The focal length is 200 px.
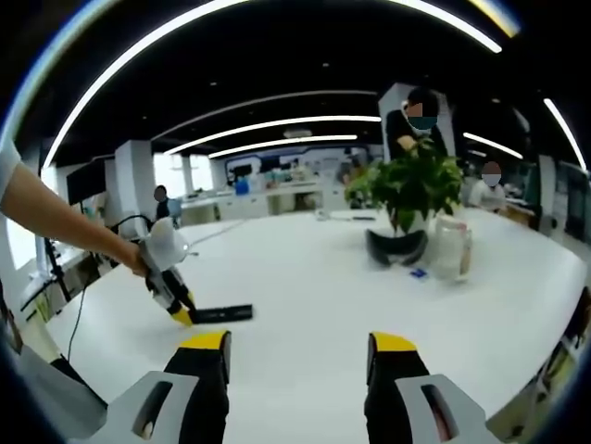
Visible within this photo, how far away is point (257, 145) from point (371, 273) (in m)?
4.820

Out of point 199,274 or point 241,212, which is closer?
point 199,274

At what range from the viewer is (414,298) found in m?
0.322

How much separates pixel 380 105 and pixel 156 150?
16.645ft

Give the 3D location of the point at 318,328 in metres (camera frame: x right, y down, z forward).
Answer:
(0.038, 0.178, 0.293)

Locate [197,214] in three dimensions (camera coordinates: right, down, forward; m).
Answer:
(-1.814, -0.165, 3.335)

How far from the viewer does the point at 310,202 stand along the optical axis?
352.5cm

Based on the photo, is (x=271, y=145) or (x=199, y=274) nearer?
(x=199, y=274)

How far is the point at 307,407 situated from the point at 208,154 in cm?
556.5

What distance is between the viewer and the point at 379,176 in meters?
0.543

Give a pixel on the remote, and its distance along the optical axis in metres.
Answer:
(221,313), 0.329 metres

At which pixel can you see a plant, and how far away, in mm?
[416,185], 430 mm

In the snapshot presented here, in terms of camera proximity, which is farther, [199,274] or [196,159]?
[196,159]

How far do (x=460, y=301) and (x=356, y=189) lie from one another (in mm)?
445

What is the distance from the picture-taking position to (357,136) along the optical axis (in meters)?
4.297

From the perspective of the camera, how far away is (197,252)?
72.1 cm

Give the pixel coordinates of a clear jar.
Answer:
[451,246]

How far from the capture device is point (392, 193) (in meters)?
0.495

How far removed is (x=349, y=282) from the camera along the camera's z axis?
0.421m

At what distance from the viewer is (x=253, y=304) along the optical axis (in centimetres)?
37.7
